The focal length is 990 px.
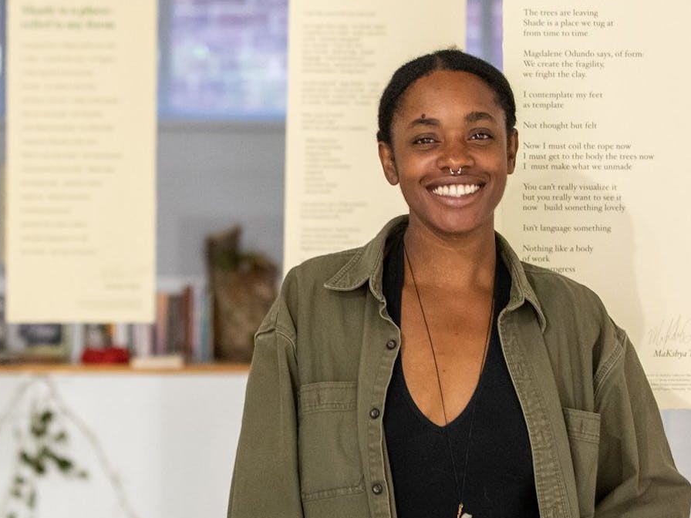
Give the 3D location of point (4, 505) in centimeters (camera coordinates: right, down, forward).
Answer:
(-116, 84, 335)

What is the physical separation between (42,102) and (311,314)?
3.60ft

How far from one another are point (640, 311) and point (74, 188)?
1352mm

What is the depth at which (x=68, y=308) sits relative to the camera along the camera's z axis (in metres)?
2.41

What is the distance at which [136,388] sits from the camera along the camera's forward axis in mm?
3462

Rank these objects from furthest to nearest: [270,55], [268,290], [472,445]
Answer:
[270,55]
[268,290]
[472,445]

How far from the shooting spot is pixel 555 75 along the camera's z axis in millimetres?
2169

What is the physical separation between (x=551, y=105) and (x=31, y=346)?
4396 millimetres

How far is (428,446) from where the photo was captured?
1.54 metres

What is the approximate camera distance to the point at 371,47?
225 centimetres

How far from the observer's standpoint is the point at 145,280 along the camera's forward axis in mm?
2430

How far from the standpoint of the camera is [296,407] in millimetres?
1602

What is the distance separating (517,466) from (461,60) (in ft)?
2.22

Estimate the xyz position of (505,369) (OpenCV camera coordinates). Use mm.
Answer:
(259, 179, 1598)

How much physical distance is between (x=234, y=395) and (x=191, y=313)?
2.36m

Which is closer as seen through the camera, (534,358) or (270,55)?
(534,358)

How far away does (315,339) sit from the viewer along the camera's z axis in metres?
1.62

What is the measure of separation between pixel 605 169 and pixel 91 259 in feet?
4.04

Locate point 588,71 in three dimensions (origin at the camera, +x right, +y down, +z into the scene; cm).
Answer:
(54, -41, 217)

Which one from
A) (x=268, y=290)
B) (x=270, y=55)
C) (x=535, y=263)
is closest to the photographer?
(x=535, y=263)

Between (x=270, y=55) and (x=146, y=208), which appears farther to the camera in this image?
(x=270, y=55)

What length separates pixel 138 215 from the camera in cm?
241

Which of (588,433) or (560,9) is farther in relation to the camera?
(560,9)
